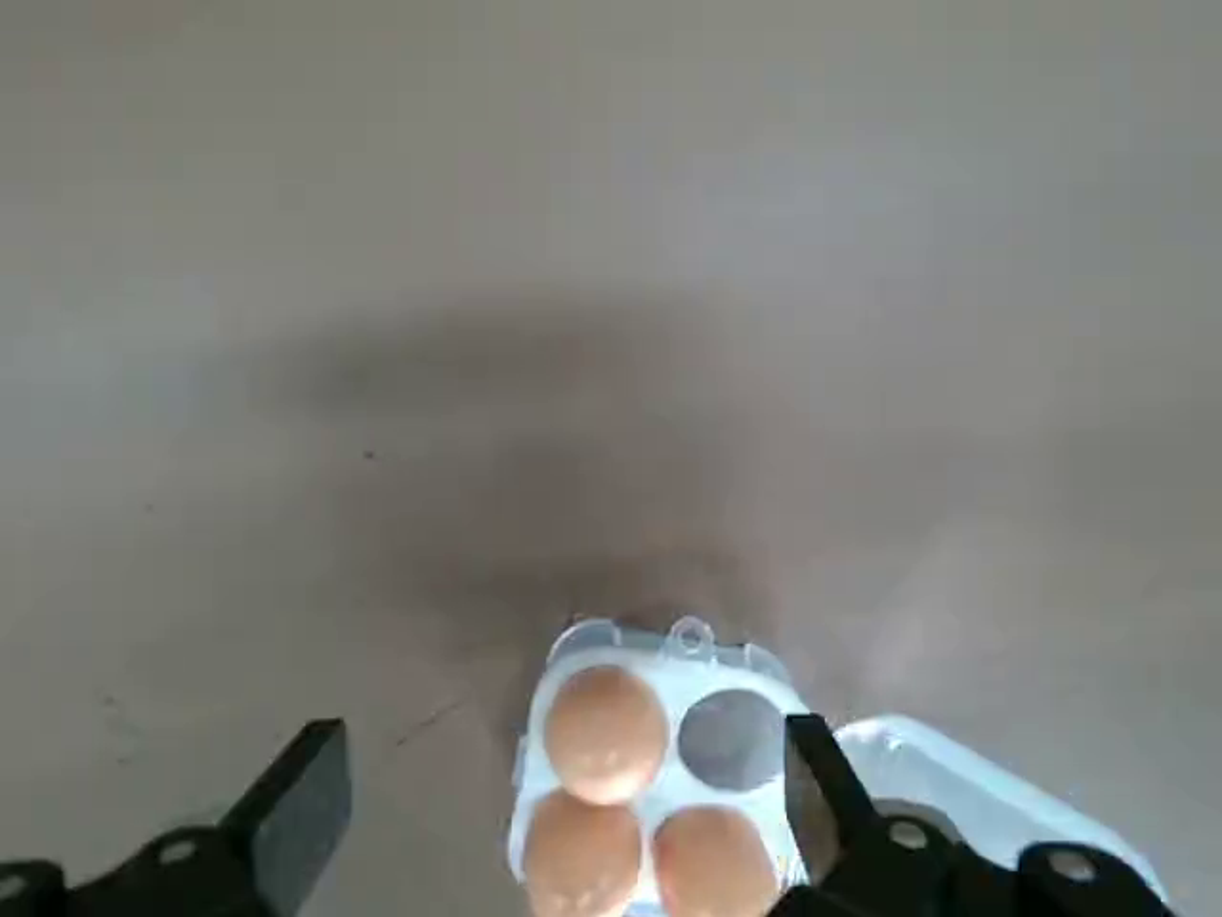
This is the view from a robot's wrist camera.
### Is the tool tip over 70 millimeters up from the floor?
yes

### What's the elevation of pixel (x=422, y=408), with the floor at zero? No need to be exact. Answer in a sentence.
Measured up from the floor, pixel (x=422, y=408) is at 0 millimeters.

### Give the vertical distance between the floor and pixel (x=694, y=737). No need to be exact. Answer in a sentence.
Relative to the floor, the height of pixel (x=694, y=737) is 21 millimeters.

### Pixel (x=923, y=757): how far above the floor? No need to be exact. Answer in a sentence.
Pixel (x=923, y=757) is 36 millimeters above the floor.

